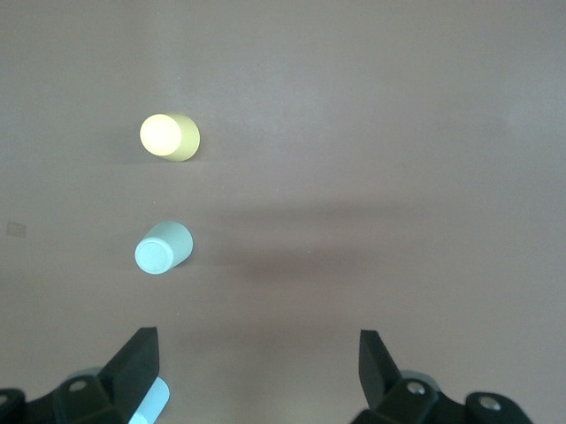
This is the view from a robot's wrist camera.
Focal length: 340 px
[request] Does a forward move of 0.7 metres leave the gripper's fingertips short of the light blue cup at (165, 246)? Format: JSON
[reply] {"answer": false}
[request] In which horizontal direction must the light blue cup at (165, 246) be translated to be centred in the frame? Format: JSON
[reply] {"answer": "right"}
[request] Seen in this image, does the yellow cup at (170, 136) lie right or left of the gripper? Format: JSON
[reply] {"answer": "left"}
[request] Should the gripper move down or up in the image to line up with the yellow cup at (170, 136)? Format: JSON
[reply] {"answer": "up"}
